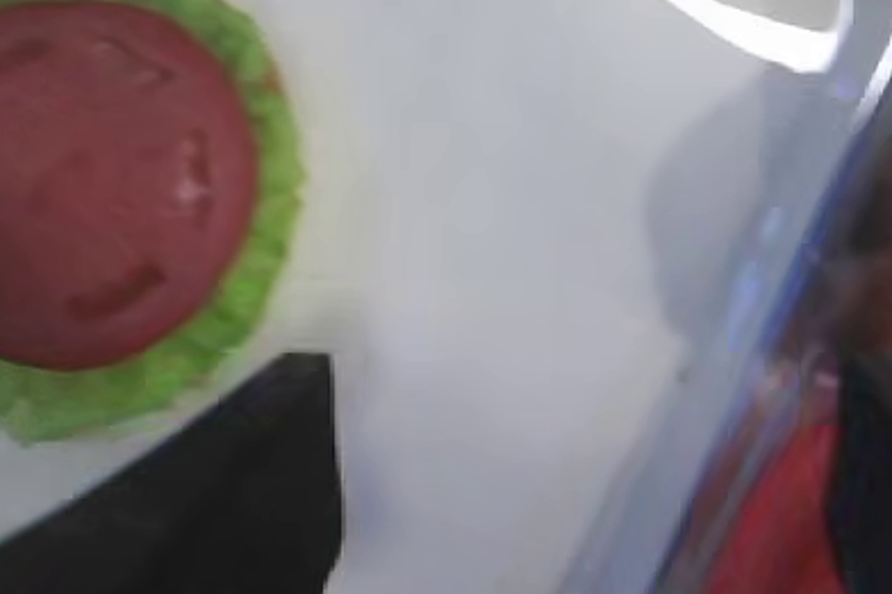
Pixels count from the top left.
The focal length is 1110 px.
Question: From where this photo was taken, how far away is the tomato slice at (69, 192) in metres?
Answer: 0.242

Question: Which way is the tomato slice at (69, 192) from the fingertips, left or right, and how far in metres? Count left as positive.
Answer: +0.111

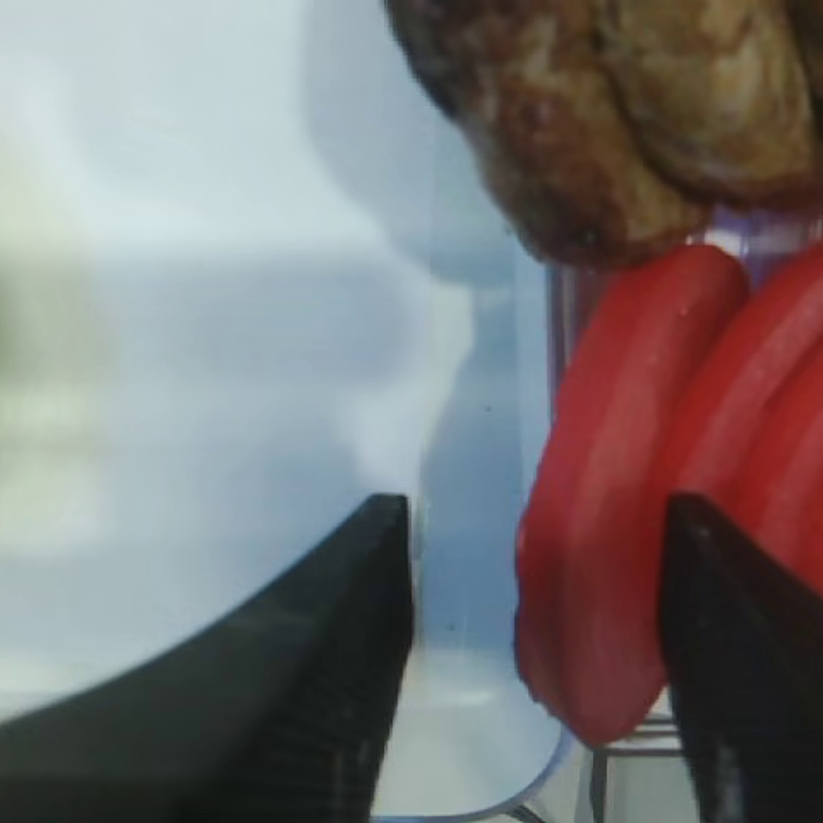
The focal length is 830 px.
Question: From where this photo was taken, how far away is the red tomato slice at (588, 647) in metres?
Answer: 0.119

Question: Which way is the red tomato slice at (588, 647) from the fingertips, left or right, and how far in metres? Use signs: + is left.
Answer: -0.008

